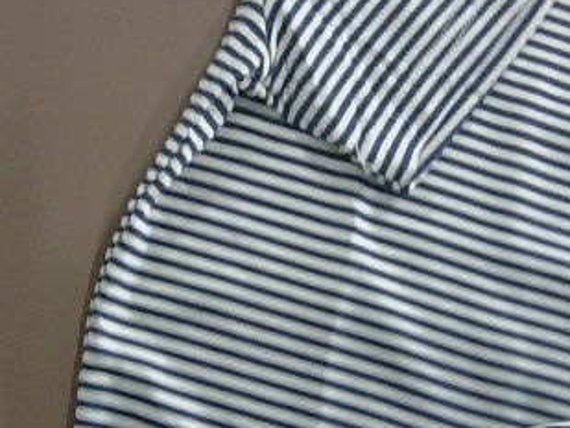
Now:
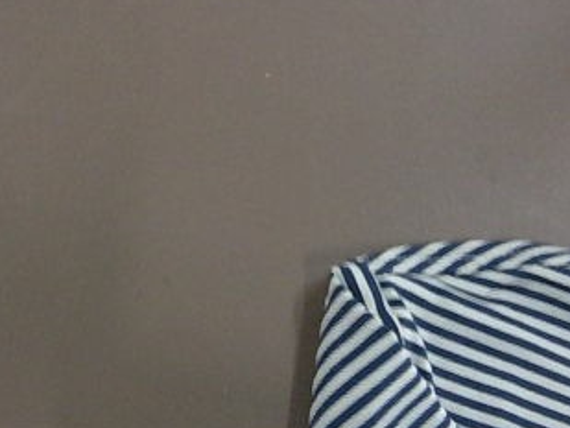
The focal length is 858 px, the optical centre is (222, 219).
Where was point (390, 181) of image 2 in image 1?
out of view
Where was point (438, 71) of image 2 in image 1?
out of view
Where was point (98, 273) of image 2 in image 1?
out of view
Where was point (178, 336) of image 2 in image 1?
out of view
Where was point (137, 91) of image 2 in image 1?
out of view
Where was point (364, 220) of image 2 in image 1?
out of view
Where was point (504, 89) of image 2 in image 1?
out of view
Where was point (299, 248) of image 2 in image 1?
out of view
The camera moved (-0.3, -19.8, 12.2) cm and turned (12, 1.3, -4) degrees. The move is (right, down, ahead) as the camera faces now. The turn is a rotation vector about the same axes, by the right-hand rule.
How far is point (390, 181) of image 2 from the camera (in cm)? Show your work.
Same point in image 1: out of view, so can't triangulate
Estimated depth ≈ 30.0 cm
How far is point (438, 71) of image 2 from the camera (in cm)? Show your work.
Same point in image 1: out of view, so can't triangulate
Estimated depth ≈ 31.8 cm
